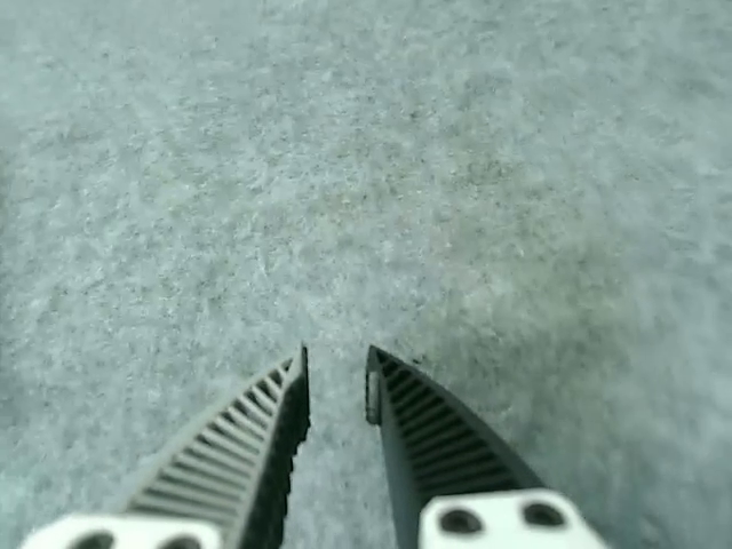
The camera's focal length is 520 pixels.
What distance is the spot at (110, 80) from the camera at?
Answer:
26.7 centimetres
Depth of the spot at (169, 379) from the viewer?
Answer:
18.7 centimetres
Along the viewing direction, how far away is the spot at (96, 532)?
Answer:
6.8 centimetres
Tell me the distance between the spot at (431, 40) and the spot at (515, 49).
Answer:
3.9 centimetres
What's the camera depth reading for the spot at (431, 40)?
Answer:
24.6 centimetres
